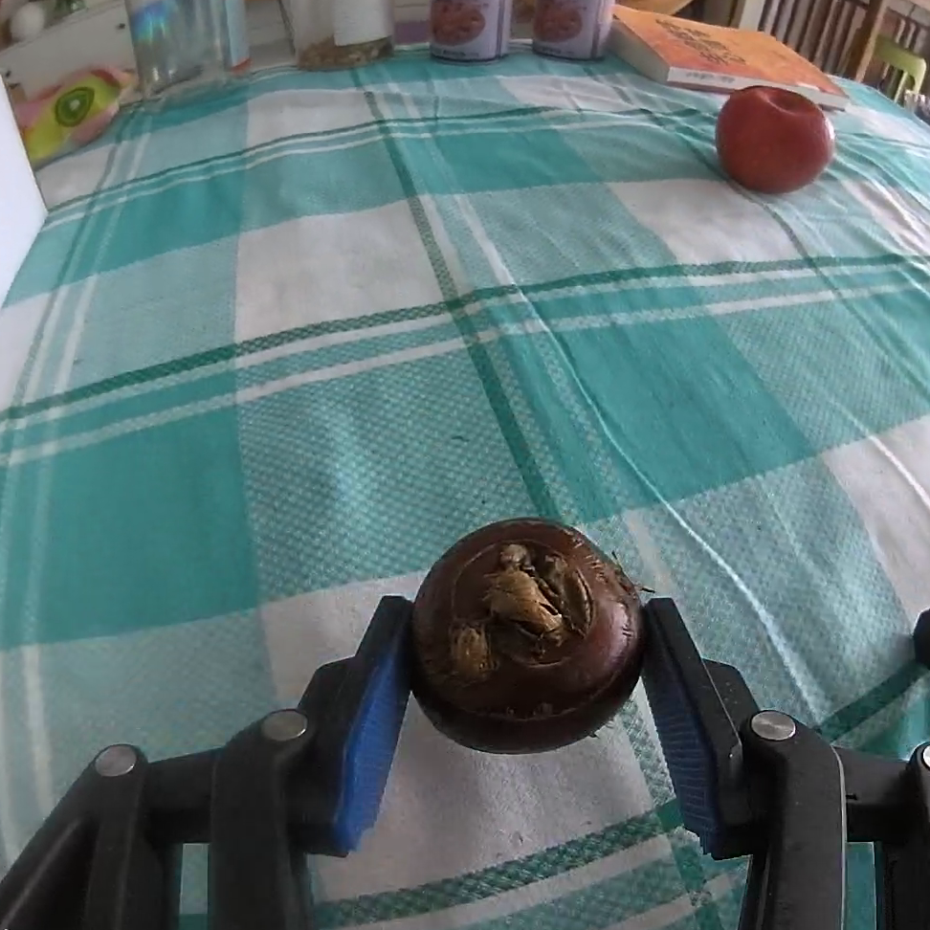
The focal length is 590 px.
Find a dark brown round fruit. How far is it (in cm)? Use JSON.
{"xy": [528, 623], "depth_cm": 9.7}
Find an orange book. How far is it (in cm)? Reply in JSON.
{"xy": [666, 49], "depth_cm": 37.9}
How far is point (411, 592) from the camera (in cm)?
14.4
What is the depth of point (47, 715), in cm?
10.9
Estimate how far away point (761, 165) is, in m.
0.270
